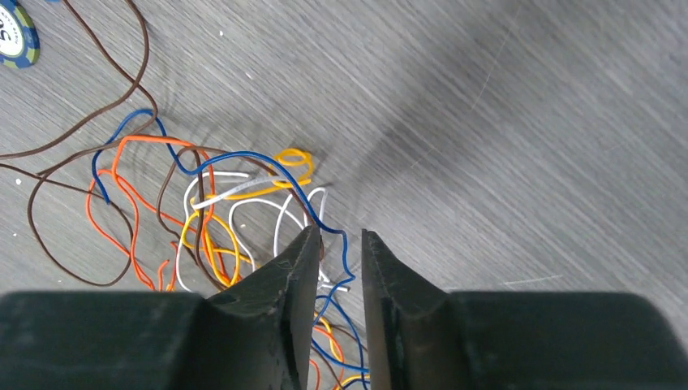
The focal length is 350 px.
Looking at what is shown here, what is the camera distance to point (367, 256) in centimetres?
11.3

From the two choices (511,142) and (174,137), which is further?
(174,137)

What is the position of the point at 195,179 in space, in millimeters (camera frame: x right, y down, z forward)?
(-89, -10, 207)

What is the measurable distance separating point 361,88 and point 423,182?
5.4 centimetres

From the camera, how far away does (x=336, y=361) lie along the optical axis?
25.4 centimetres

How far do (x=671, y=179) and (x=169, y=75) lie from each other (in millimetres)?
236

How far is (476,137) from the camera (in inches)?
6.19

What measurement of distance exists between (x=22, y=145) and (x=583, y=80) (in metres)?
0.321

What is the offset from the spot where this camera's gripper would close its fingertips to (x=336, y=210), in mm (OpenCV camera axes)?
(-2, -9, 45)

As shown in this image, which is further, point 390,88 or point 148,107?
point 148,107

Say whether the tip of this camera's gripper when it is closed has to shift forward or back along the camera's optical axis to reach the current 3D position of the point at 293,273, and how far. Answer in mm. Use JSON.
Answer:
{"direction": "back", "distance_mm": 55}

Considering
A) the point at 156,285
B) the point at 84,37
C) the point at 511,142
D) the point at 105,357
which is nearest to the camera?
the point at 105,357

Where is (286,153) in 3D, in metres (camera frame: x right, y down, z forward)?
(-0.031, -0.022, 0.182)

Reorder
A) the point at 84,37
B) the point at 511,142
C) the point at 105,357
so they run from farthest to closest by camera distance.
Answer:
the point at 84,37 > the point at 511,142 > the point at 105,357

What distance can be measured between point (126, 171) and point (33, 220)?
0.383 feet

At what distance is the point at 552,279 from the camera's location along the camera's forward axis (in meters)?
0.183

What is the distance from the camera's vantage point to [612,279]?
0.575ft

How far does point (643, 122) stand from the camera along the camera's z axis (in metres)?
0.139

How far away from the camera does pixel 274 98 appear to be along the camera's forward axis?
0.561ft

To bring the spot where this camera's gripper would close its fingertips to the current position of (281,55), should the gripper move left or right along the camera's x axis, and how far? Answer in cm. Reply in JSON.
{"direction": "left", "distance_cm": 2.7}

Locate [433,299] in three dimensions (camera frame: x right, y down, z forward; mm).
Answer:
(19, 22, 76)

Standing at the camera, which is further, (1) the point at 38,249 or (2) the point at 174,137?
(1) the point at 38,249

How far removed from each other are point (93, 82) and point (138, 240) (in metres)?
0.109

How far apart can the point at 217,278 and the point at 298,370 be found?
177 millimetres

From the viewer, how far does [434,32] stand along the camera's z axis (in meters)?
0.141

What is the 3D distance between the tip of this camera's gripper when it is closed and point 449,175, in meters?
0.063

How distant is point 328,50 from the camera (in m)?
0.154
